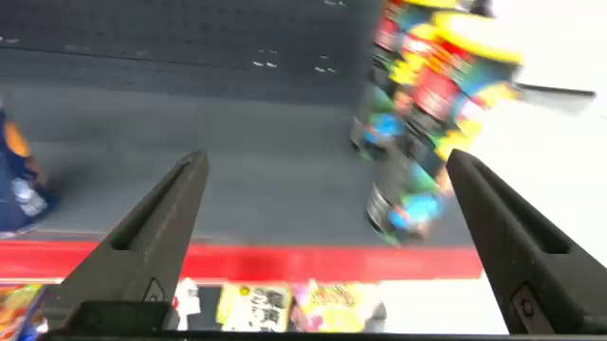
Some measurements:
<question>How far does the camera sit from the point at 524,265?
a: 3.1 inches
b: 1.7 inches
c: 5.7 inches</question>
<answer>a: 3.1 inches</answer>
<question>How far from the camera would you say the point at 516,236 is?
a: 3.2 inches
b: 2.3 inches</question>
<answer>a: 3.2 inches</answer>
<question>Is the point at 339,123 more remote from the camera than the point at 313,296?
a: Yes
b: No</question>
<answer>b: No</answer>
